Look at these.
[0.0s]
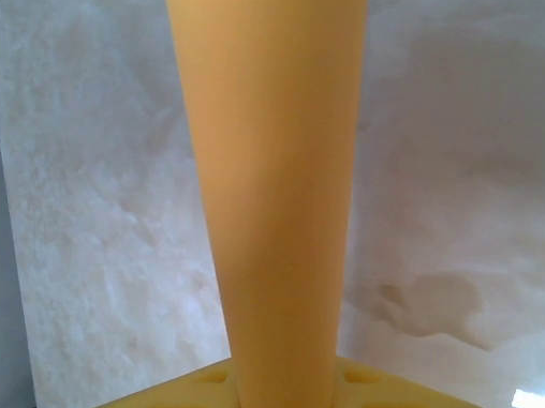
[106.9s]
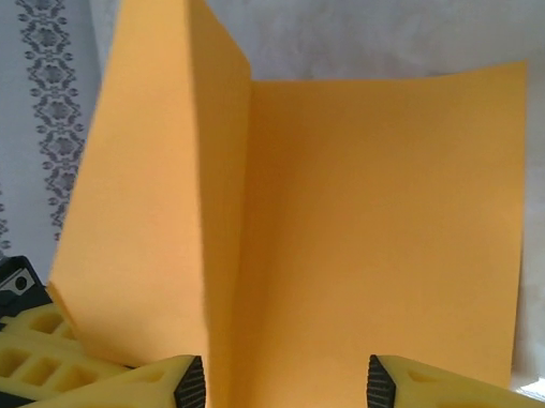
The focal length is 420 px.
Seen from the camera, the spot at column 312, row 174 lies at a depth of 6.9 inches.
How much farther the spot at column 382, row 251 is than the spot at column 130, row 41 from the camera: 2.0 inches.
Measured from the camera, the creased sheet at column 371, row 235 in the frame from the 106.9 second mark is 6.3 inches away.
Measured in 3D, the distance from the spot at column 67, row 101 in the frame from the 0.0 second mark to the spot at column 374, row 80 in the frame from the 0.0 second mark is 11.4 inches.
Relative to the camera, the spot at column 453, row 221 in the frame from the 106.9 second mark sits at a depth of 5.6 inches.
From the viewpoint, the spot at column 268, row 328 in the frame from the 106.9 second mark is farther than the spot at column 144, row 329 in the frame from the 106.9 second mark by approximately 1.5 inches.
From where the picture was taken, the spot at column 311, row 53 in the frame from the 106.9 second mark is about 8.2 inches away.
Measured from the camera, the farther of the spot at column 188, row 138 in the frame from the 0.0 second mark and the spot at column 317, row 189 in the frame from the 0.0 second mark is the spot at column 188, row 138 in the frame from the 0.0 second mark.
